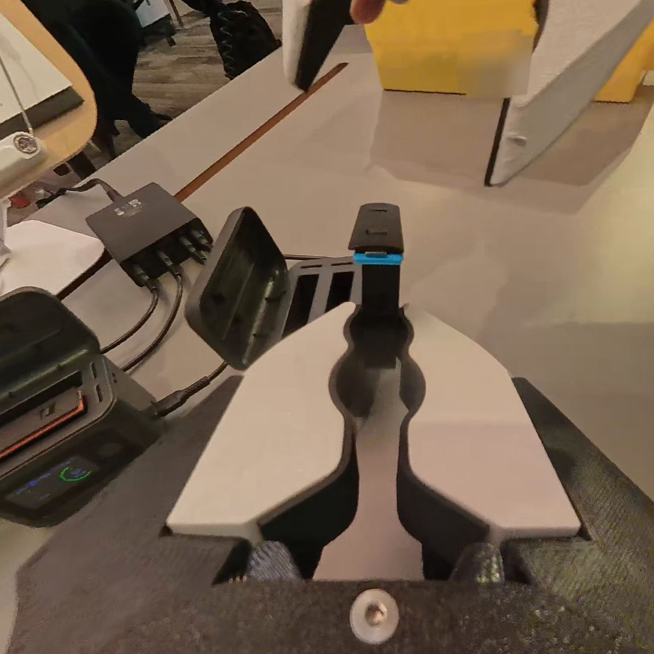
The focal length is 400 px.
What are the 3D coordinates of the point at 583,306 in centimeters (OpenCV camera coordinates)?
(15.1, -1.2, 21.6)

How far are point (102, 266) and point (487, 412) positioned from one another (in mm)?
384

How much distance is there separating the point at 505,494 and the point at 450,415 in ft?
0.065

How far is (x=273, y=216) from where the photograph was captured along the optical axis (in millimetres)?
367

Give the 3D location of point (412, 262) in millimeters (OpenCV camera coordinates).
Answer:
(64, -45, 280)

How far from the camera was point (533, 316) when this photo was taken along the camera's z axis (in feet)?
0.727

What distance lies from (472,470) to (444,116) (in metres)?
0.424

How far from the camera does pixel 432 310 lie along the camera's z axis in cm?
24.7

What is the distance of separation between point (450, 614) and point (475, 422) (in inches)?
1.51

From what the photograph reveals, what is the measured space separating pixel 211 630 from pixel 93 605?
0.061ft

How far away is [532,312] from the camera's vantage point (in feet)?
0.735

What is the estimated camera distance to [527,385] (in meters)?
0.086

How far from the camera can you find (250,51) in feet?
7.403

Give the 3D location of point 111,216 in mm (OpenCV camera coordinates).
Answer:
(-180, -95, 383)

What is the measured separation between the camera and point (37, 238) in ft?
1.454

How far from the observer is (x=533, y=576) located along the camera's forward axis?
5.3 centimetres

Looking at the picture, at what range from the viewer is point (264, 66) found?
64.9cm

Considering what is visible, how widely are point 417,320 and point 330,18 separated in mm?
86
